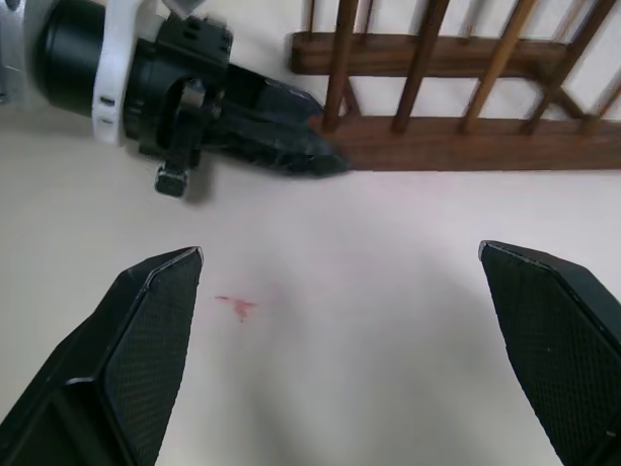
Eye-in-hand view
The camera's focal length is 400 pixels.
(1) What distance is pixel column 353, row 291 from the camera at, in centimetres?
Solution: 16.9 centimetres.
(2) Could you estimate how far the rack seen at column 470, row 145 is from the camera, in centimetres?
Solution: 21.4 centimetres.
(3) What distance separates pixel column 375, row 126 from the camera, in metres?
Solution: 0.211 metres.
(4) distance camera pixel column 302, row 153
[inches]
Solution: 7.5 inches.
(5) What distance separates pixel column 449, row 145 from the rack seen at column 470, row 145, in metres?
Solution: 0.011 metres.
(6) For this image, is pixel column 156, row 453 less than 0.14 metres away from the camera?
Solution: Yes.
